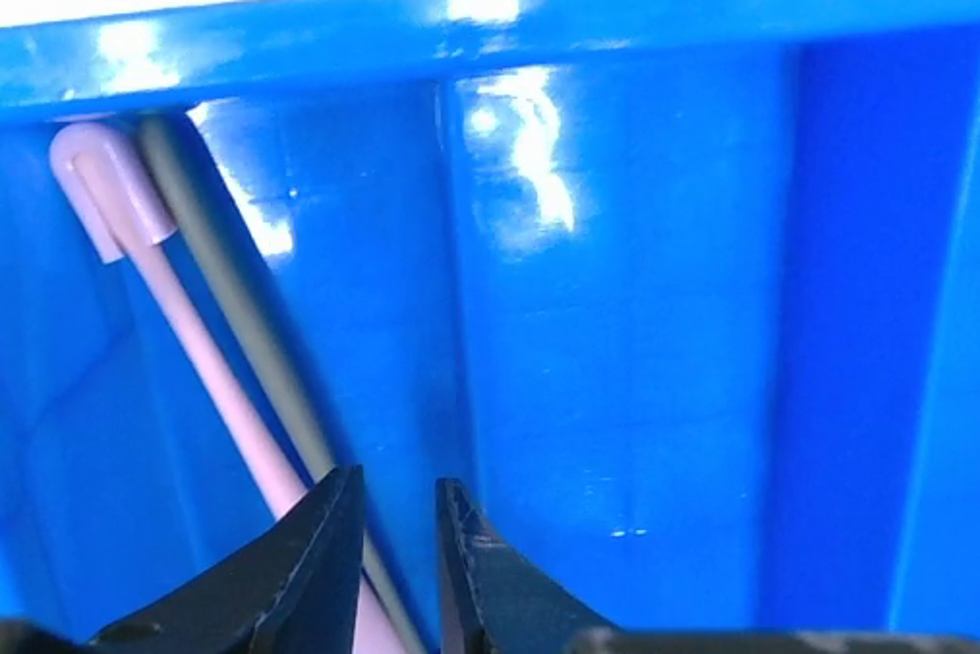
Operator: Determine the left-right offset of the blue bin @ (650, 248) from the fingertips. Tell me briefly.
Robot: Maybe 59 millimeters right.
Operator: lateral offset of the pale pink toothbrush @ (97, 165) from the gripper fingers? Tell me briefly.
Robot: Around 61 millimeters left.
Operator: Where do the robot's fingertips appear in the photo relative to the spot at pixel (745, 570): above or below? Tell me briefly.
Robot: The robot's fingertips appear above the spot at pixel (745, 570) in the photo.
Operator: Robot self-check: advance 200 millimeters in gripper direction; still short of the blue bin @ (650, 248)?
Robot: no
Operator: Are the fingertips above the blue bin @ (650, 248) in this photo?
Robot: No.
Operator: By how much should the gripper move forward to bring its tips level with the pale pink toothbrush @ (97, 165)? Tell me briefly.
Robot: 52 millimeters from the fingertips.
